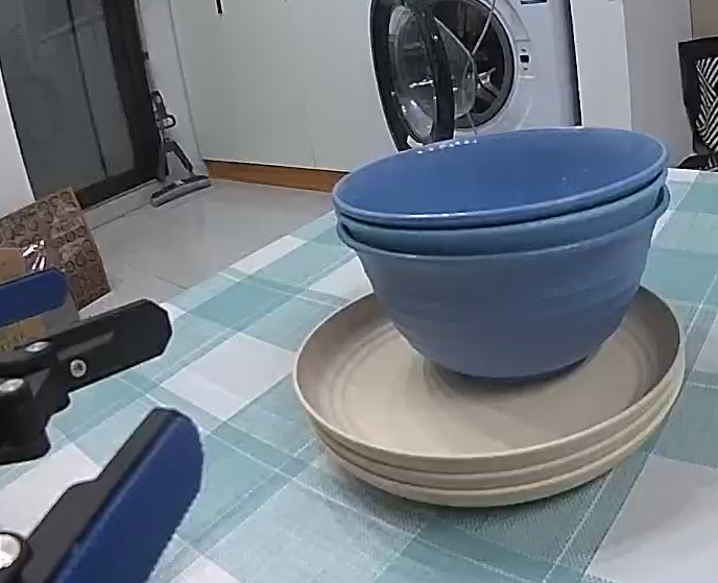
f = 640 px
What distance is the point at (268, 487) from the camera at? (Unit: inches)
It's roughly 12.5 in from the lens.
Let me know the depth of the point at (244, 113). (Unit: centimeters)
Depth: 243.7 cm.
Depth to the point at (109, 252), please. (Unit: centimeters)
About 220.2 cm from the camera.
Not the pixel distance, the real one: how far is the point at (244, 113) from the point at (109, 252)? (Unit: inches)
Looks like 29.9 in.
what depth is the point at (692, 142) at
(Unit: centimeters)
Estimated at 168.1 cm.
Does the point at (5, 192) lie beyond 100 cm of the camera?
Yes.
